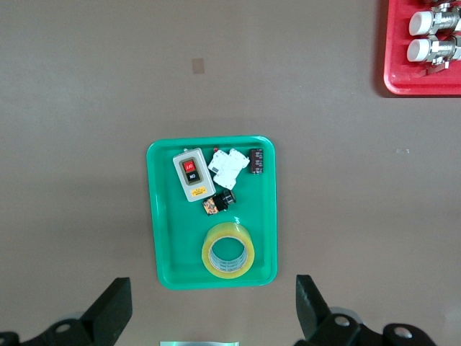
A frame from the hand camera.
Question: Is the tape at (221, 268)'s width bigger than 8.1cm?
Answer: Yes

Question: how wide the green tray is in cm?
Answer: About 27cm

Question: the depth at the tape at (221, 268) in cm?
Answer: About 60cm

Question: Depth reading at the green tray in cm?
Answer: About 62cm

